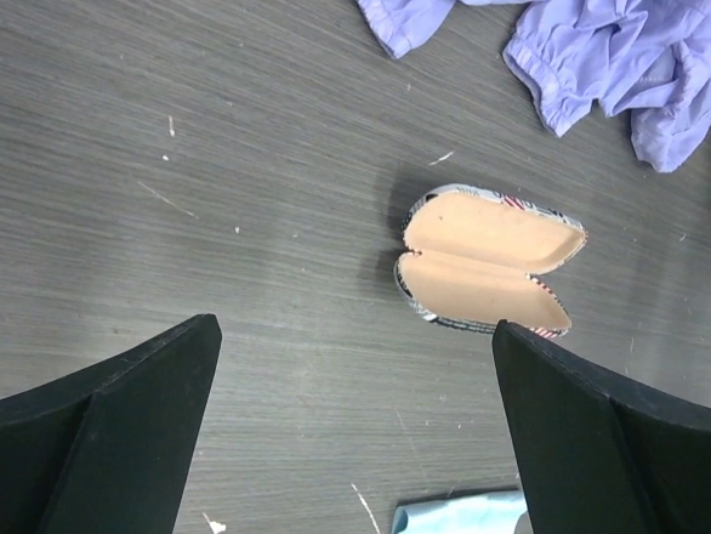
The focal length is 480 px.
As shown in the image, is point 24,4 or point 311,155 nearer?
point 24,4

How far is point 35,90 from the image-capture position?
23.2cm

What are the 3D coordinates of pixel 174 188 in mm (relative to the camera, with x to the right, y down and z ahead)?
(-101, -44, 266)

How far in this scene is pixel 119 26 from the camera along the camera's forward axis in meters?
0.25

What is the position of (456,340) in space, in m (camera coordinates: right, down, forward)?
(0.080, 0.058, 0.374)

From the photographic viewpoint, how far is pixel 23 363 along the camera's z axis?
0.789ft

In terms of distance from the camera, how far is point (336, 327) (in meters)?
0.32

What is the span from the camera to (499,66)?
0.37 metres

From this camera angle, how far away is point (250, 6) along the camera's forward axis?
275mm

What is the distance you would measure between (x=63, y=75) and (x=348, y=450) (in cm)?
28.5

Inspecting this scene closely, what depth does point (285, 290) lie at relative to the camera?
303mm

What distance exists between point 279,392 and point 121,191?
0.15 meters

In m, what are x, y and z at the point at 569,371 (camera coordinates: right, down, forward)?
(0.044, 0.022, 0.096)

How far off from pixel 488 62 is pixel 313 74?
14.7 cm

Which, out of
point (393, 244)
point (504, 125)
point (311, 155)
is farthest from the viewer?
point (504, 125)

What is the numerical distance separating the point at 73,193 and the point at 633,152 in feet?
1.55

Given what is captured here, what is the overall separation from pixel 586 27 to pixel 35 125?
0.39 metres

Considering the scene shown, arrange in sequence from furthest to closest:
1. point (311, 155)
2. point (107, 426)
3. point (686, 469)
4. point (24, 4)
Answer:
point (311, 155) → point (24, 4) → point (107, 426) → point (686, 469)

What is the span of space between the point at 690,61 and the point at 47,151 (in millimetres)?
462

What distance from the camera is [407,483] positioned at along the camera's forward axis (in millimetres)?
366

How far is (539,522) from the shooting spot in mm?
110

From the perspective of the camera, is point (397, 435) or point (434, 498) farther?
point (434, 498)
